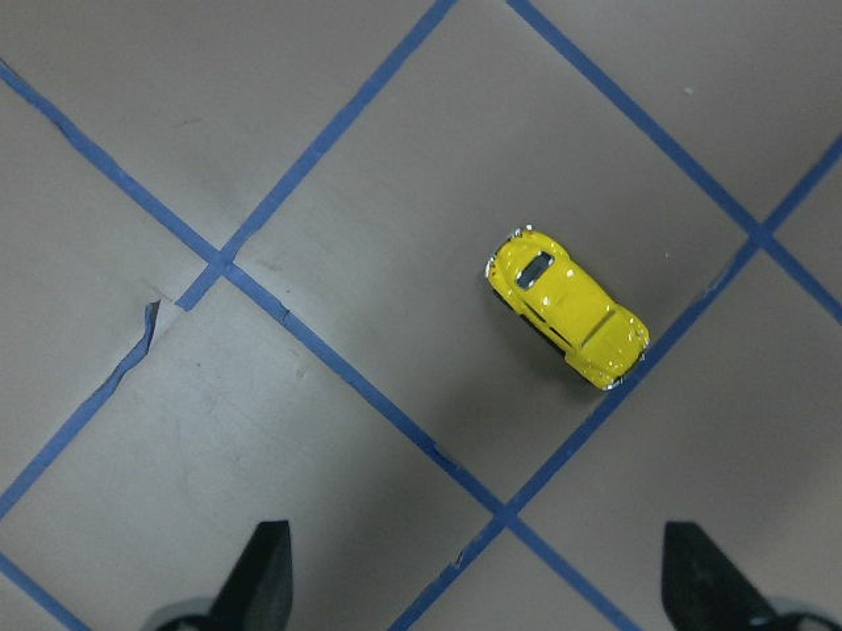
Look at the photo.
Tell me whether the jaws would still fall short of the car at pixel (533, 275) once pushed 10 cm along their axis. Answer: yes
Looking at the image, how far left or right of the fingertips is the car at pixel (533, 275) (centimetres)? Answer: The sideways correction needed to align the end effector with the car at pixel (533, 275) is 5.0 cm to the right.
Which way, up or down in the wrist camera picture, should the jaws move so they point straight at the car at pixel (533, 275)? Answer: In the wrist camera image, pointing straight at the car at pixel (533, 275) requires the gripper to move up.
